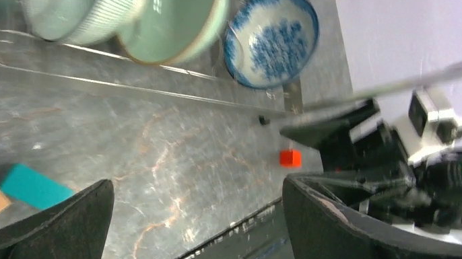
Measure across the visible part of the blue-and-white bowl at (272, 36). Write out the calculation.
Actual size ≈ 10.7 cm
Opposite edges: (236, 16), (306, 63)
Size in pixels = √((306 − 236)² + (63 − 16)²) = 84 px
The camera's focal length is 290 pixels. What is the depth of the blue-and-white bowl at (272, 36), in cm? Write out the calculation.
Distance = focal length × actual size / size in pixels = 290 × 10.7 / 84 = 36.9 cm
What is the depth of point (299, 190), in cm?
12.3
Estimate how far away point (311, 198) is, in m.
0.111
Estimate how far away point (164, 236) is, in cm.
33.4
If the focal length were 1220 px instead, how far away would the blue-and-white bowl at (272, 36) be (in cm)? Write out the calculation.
Distance = focal length × actual size / size in pixels = 1220 × 10.7 / 84 = 155.4 cm
